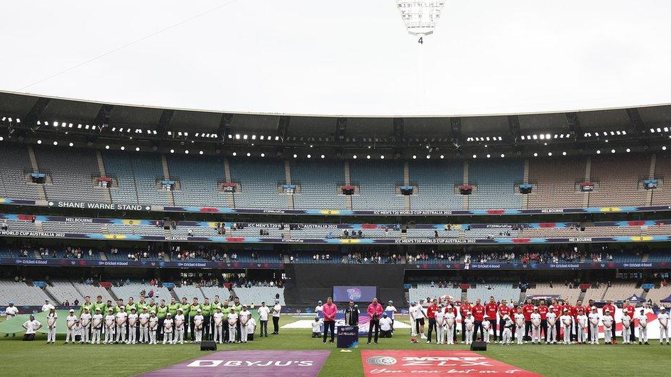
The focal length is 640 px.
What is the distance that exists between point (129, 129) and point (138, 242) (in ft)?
34.3

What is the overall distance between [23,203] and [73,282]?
801 centimetres

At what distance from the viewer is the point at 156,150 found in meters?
61.9

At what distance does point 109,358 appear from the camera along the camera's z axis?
19.2 m

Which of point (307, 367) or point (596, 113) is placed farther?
point (596, 113)

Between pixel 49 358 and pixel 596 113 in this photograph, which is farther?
pixel 596 113

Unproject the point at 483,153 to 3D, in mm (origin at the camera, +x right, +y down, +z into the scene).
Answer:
(14396, -3460, 62496)

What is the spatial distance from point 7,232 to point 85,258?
6.54 metres

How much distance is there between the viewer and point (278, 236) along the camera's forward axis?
60716 mm

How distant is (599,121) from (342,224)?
83.0ft

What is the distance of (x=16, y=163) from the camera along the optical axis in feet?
190

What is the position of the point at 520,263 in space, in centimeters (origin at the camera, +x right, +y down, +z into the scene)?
(1693, 687, 5857)

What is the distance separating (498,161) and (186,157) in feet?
102

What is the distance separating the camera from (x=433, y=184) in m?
63.7

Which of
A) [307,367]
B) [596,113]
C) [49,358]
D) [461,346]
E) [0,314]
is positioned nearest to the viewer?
[307,367]

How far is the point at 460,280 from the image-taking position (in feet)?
201

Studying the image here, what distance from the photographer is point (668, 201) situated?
57.1 metres

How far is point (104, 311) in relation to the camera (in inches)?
1030

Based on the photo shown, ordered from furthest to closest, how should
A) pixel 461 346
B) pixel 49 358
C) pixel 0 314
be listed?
1. pixel 0 314
2. pixel 461 346
3. pixel 49 358

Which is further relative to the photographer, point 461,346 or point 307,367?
point 461,346

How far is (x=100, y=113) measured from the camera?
183ft

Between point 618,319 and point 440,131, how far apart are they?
35702 mm

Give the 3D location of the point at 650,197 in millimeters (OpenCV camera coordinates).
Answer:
(28614, 773, 58019)
